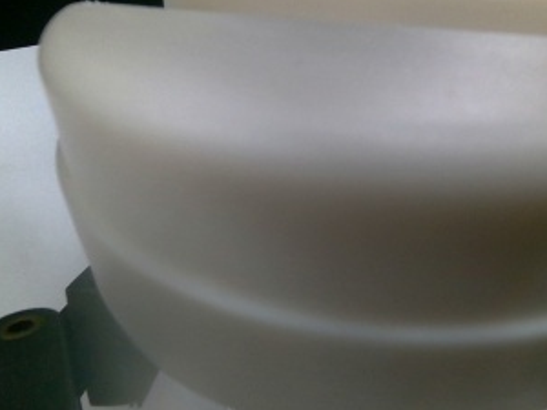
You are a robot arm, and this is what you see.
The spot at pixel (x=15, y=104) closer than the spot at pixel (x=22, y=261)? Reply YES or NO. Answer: NO
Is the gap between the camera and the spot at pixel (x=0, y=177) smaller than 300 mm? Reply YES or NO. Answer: YES
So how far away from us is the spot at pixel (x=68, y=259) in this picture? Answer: ~178 mm
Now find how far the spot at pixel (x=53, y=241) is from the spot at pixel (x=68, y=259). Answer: ~16 mm
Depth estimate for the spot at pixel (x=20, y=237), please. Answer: ~189 mm
